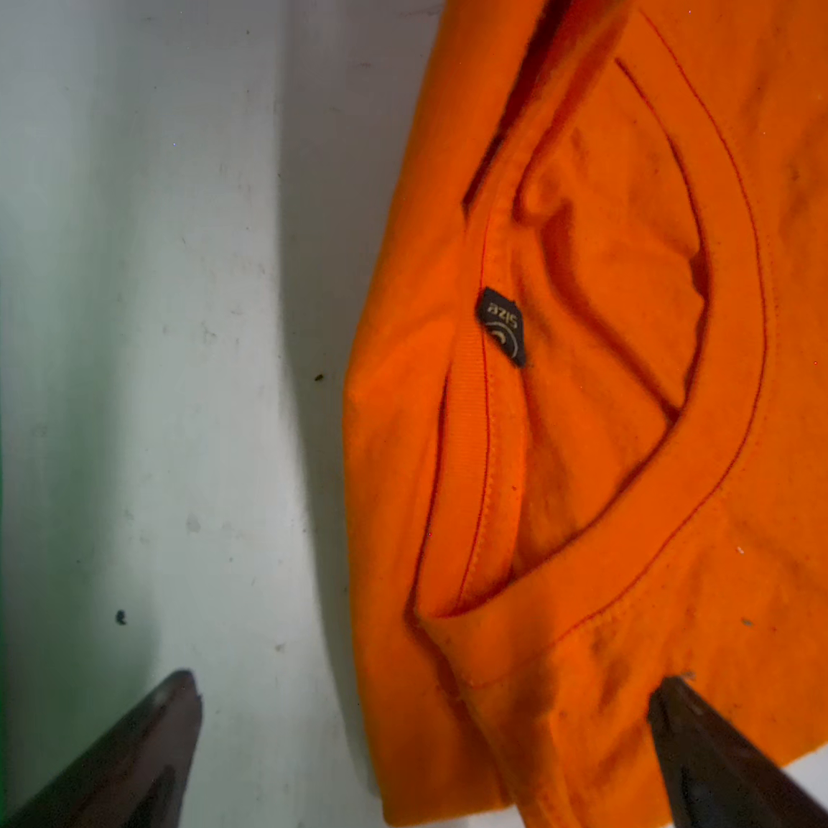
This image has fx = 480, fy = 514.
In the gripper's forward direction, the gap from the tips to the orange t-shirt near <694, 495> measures 4.8 centimetres.
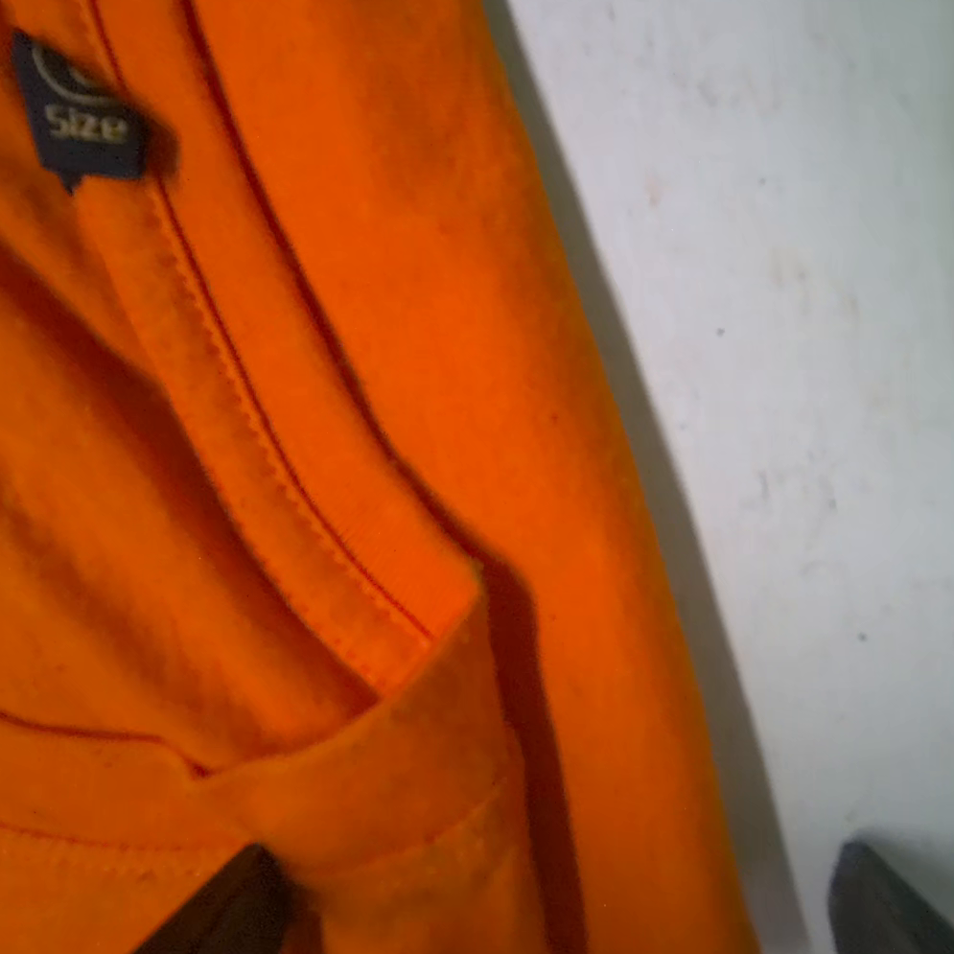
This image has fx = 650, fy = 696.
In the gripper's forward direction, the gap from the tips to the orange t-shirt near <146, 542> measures 1.2 centimetres.
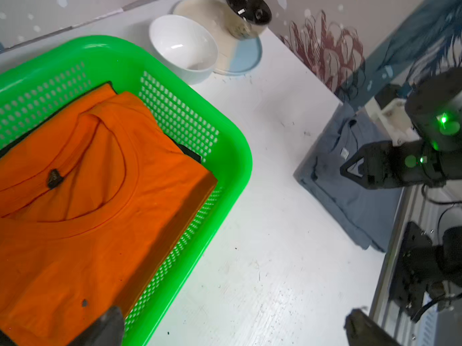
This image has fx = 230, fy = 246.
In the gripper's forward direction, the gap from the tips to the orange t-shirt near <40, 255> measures 11.9 centimetres.
